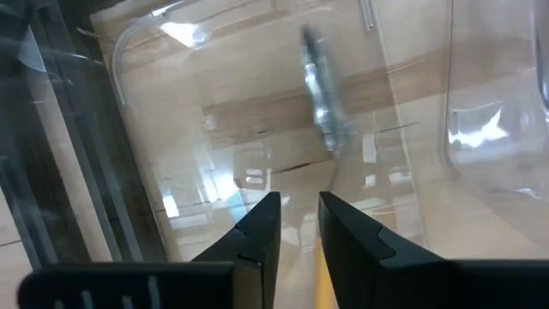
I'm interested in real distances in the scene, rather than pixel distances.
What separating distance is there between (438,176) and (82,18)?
8.41 inches

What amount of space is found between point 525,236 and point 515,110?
0.220 feet

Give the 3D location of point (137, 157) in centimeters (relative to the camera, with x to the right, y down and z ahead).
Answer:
(-8.3, 0.0, 16.5)

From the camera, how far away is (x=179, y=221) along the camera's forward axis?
0.553 feet

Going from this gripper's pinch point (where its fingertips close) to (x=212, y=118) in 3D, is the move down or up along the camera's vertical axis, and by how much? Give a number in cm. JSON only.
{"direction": "up", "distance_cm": 4.0}

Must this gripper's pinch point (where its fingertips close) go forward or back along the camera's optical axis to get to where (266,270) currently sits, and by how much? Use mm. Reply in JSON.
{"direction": "back", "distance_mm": 47}

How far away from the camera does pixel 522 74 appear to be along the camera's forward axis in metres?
0.132

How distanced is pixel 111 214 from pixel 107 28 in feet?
0.360

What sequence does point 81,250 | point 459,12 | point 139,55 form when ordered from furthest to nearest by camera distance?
point 81,250
point 139,55
point 459,12

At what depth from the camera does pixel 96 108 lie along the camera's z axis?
0.529 feet

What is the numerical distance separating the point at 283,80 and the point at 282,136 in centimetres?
3.0

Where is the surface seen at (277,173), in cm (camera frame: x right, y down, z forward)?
(0.1, 0.9, 15.4)

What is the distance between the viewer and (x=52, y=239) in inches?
6.99

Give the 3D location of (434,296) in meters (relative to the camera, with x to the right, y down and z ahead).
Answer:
(0.023, 0.021, 0.041)

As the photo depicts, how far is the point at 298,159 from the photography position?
5.96 inches

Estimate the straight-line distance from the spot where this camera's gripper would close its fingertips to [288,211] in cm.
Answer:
4.8

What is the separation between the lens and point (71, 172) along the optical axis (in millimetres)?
170

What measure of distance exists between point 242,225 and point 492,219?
0.143m

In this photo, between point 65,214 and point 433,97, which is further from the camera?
point 65,214

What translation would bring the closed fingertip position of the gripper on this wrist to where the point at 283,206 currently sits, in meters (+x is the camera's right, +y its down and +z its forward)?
(-0.006, 0.009, 0.046)

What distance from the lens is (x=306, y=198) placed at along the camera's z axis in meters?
0.154

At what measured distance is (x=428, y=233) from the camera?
0.151 metres

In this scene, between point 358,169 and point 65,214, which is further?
point 65,214

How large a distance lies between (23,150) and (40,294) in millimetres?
185

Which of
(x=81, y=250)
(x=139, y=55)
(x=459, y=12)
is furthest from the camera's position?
(x=81, y=250)

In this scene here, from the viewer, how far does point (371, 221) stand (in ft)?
0.255
